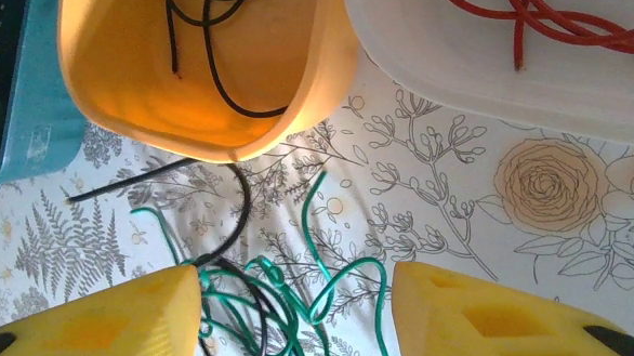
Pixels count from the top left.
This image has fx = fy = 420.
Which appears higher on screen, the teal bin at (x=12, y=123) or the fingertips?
The teal bin at (x=12, y=123).
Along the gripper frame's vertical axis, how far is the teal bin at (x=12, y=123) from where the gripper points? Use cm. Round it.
4 centimeters down.
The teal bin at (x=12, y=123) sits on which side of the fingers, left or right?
Left.
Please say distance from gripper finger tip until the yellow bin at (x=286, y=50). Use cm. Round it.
Roughly 15 centimeters.
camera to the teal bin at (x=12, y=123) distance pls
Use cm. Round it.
Roughly 26 centimeters.
